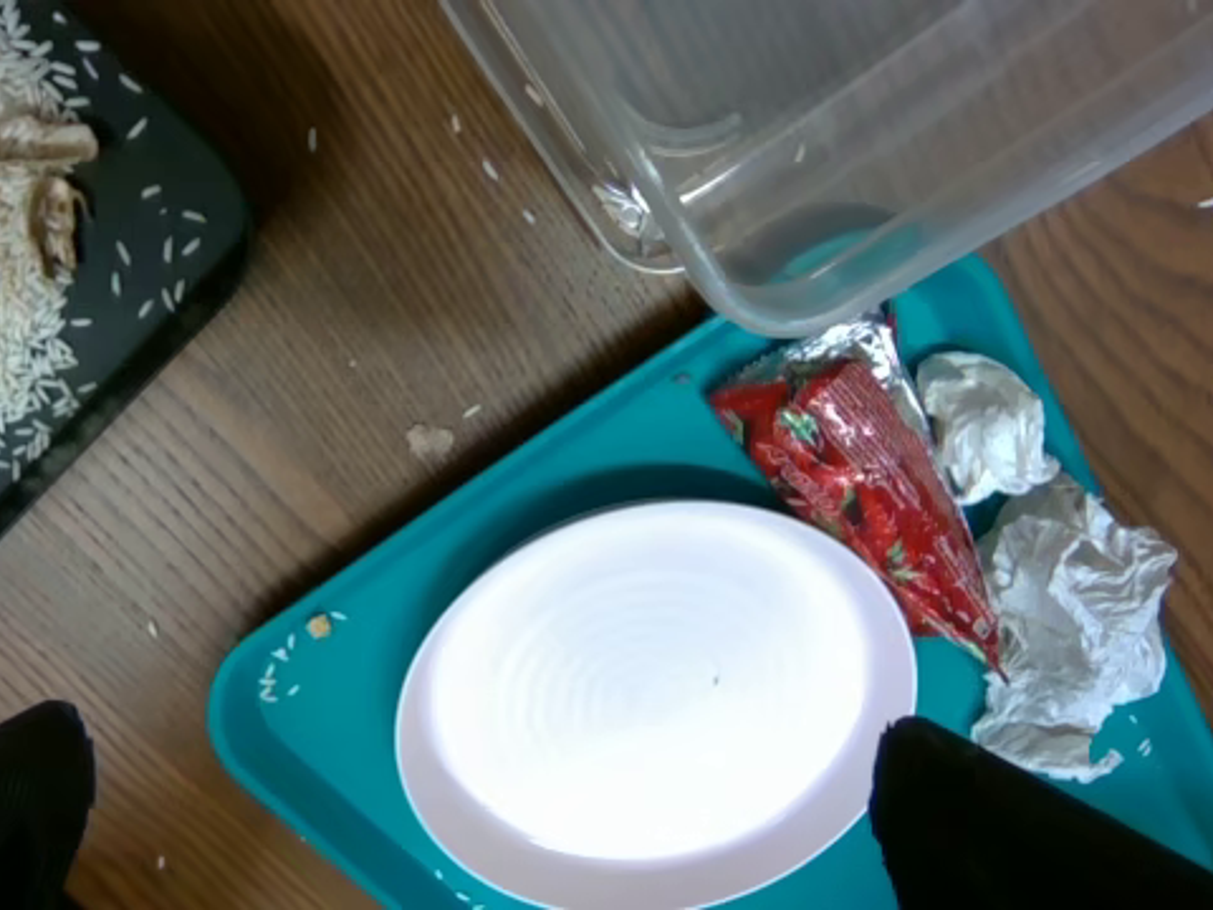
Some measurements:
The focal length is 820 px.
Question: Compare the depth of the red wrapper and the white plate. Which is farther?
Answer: The white plate.

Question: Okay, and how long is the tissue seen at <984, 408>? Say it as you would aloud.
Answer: Four centimetres.

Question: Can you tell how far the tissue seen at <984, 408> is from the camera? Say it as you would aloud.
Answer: Twenty-five centimetres.

